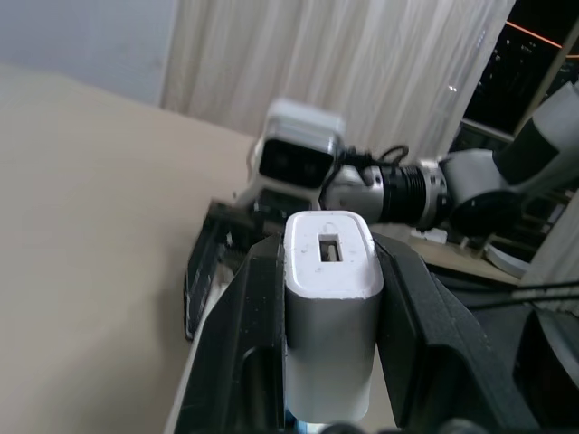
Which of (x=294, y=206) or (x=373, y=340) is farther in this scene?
(x=294, y=206)

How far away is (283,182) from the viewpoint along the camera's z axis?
8.47 inches

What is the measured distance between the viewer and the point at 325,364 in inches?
3.27

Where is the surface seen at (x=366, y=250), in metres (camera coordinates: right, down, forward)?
(0.019, 0.007, 0.086)

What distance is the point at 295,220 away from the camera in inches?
3.78

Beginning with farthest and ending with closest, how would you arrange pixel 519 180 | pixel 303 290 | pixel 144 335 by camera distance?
pixel 519 180
pixel 144 335
pixel 303 290

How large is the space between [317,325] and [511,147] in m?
0.283

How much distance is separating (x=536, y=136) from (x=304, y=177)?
0.190m

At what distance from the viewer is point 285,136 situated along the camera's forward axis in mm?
193

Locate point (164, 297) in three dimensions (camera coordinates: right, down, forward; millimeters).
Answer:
(-73, 46, 208)

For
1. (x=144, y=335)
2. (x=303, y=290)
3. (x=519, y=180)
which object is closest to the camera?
(x=303, y=290)

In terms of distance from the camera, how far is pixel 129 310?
0.190m

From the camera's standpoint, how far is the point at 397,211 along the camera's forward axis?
296mm

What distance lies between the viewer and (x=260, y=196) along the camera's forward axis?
22.1 cm

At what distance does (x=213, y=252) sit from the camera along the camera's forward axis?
0.197 meters

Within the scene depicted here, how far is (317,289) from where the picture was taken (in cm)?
7.5

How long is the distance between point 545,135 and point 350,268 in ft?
0.861

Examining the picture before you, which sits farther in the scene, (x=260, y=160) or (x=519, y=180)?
(x=519, y=180)

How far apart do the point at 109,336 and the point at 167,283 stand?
54 mm

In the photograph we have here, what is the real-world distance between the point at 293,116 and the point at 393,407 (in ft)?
0.526

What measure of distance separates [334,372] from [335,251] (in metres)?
0.029

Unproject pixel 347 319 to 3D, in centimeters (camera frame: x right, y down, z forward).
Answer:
(1.2, 2.1, 7.6)

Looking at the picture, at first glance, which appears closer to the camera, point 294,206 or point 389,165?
point 294,206
